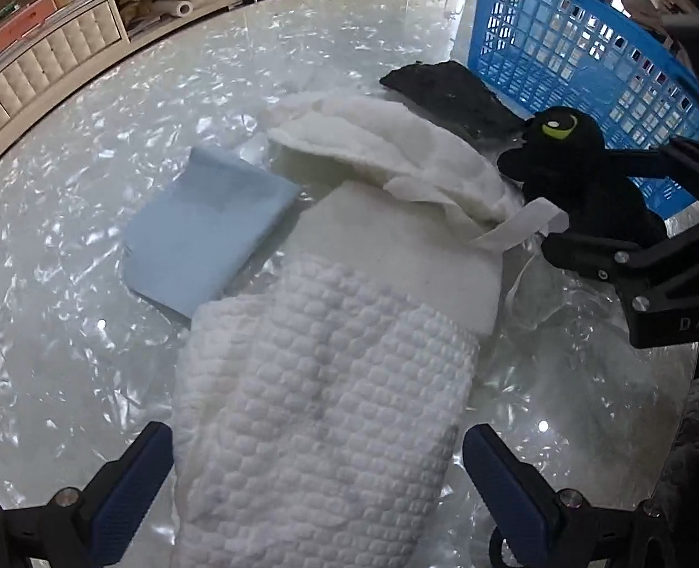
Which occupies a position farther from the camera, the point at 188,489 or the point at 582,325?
the point at 582,325

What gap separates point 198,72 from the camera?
0.756 ft

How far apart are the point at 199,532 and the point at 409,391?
7.9cm

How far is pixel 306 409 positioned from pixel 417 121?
160 mm

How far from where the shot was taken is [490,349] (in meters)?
0.151

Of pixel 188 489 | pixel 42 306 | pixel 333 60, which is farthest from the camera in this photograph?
pixel 333 60

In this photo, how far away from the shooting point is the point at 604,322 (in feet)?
0.543

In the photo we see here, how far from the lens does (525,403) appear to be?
0.465 feet

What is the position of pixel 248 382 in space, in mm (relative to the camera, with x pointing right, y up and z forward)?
(-28, -28, 91)

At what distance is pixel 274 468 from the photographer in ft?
0.277

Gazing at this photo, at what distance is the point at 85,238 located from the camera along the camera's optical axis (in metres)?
0.157

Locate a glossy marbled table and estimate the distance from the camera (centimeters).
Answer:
(33,285), 14.2 centimeters

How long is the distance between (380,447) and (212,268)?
106 mm

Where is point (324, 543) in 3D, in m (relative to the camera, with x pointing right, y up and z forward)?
(-0.006, -0.075, 0.079)

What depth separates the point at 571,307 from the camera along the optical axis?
6.55 inches

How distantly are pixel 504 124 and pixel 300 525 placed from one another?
261mm

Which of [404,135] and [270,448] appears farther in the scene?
[404,135]

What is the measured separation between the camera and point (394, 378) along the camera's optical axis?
10.7 centimetres
